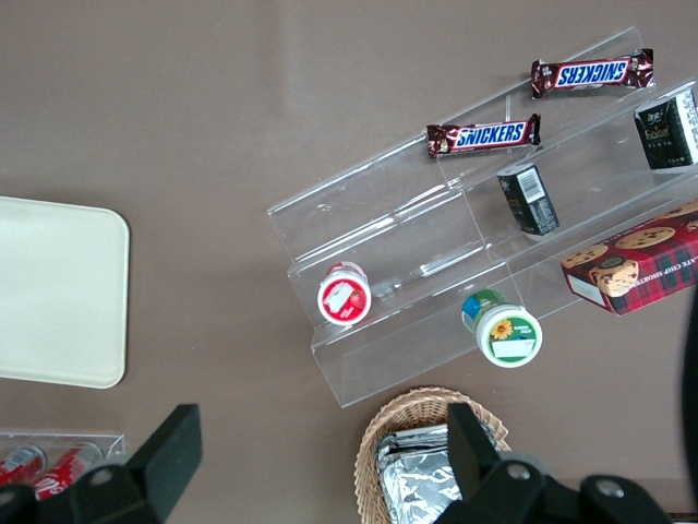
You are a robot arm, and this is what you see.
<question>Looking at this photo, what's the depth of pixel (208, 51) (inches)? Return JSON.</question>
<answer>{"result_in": 21.4}</answer>
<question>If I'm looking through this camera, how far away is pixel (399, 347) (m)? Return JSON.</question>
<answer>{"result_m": 0.555}</answer>
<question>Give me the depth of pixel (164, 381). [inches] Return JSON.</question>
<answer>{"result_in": 24.4}</answer>
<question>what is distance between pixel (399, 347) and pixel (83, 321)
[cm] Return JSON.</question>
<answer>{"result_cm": 44.0}</answer>
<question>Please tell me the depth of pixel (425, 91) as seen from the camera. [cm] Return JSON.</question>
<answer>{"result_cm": 54.8}</answer>
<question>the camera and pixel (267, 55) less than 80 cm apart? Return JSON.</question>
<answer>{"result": true}</answer>
